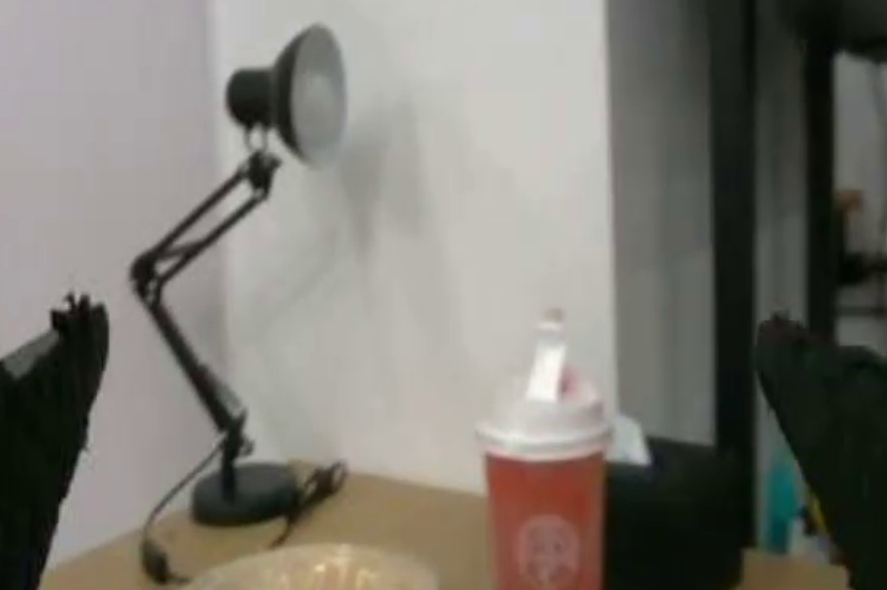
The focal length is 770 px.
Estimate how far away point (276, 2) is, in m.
1.177
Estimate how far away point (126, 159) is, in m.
1.273
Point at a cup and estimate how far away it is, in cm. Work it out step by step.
Position in the image: (546, 438)
Edges: (494, 549), (601, 554)
Size in the image = sqrt((601 - 494)^2 + (554 - 549)^2) = 107 px
True size: about 6.6 cm
Depth = focal length * true size / size in the image = 770 * 6.6 / 107 = 47.5 cm
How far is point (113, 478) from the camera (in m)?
1.315
